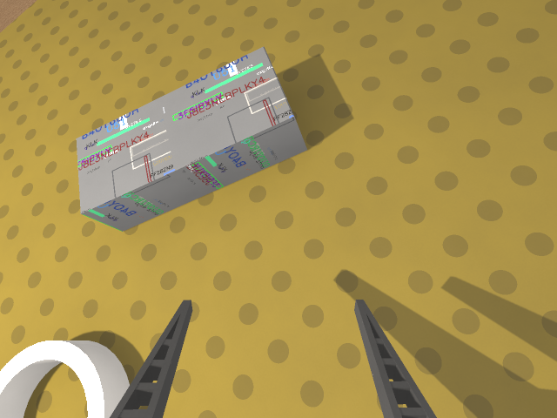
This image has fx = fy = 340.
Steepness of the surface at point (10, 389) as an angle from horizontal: 89 deg
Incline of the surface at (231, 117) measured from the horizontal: 0 deg
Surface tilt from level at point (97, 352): 90 deg
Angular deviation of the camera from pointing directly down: 26 deg
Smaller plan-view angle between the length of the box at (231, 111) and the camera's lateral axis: 18 deg
